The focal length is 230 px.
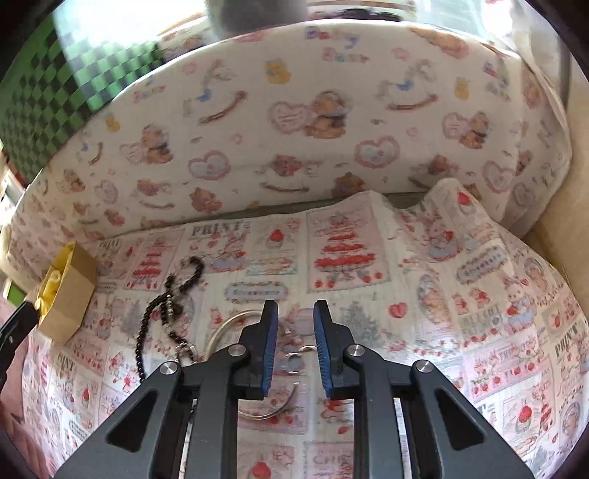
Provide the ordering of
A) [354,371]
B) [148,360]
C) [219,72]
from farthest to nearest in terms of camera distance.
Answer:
[148,360], [219,72], [354,371]

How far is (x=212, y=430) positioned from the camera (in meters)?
0.042

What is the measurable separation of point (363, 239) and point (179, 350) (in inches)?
5.96

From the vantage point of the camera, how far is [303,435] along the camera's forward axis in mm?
91

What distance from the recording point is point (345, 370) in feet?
0.238

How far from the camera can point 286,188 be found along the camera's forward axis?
18.9 centimetres

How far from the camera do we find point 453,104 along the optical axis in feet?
0.366

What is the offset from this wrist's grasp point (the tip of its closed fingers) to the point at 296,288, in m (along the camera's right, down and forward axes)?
(0.000, -0.010, 0.018)

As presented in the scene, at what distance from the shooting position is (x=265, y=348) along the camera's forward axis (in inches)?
3.22

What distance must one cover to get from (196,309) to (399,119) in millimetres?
202

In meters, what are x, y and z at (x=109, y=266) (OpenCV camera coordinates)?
(-0.217, 0.021, 0.200)

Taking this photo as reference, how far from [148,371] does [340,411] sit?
136mm

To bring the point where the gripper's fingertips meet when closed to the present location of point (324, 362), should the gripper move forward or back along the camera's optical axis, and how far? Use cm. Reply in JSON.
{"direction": "back", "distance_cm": 5.3}

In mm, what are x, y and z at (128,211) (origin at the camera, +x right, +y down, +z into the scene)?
(-187, -42, 202)

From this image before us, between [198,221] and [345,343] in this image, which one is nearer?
[345,343]

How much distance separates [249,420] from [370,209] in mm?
163

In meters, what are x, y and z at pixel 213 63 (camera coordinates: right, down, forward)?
(-0.050, -0.116, 0.099)

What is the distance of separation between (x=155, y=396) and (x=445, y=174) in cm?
24.8

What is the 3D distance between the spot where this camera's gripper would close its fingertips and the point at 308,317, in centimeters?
1.1

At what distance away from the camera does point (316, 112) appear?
0.133 metres

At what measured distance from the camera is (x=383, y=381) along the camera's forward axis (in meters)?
0.061

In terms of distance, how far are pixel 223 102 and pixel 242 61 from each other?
0.106 ft

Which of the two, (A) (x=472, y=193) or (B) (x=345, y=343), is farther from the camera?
(A) (x=472, y=193)

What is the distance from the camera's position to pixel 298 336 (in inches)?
5.08

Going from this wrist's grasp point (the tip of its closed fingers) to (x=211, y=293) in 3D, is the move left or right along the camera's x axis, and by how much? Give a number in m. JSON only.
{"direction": "left", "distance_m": 0.061}

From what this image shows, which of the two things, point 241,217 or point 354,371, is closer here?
point 354,371

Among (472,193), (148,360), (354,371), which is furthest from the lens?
(472,193)
